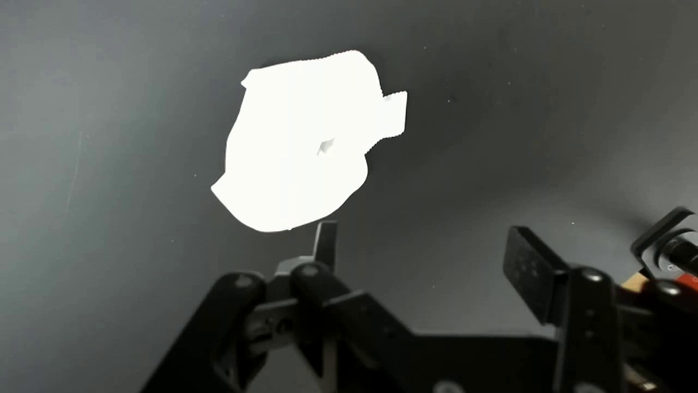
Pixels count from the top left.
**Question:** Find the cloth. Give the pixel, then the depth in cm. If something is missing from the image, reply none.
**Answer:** (297, 142), 35.3 cm

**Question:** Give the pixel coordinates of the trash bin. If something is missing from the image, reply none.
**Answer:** none

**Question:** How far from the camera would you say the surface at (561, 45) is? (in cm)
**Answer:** The depth is 36.4 cm.

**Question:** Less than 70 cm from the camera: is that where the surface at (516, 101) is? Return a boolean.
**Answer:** true

